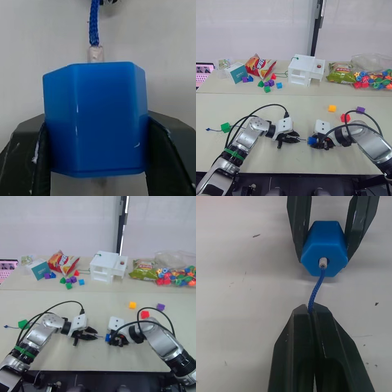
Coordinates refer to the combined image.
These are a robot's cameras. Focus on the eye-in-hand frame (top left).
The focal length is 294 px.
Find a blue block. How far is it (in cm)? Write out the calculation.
Position in the image: (95, 118)
Endpoints: (92, 62), (99, 177)
Span in the image = √((99 − 92)² + (177 − 62)²) = 115 px
Physical span ≈ 3.1 cm
Depth = focal length × physical span / span in the image = 294 × 3.1 / 115 = 7.9 cm
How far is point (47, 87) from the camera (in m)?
0.092
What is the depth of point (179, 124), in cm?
8.0
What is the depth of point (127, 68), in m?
0.081
